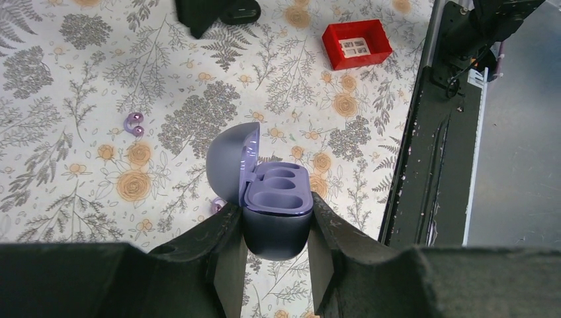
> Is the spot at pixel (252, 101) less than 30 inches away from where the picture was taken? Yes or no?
yes
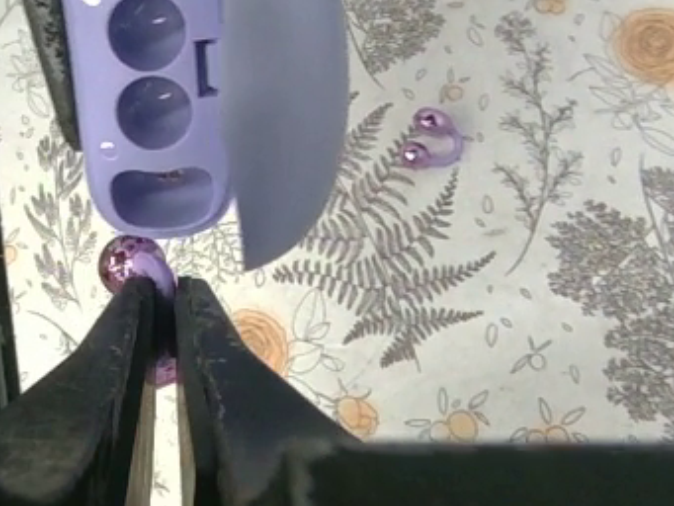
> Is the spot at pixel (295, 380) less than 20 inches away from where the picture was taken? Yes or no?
yes
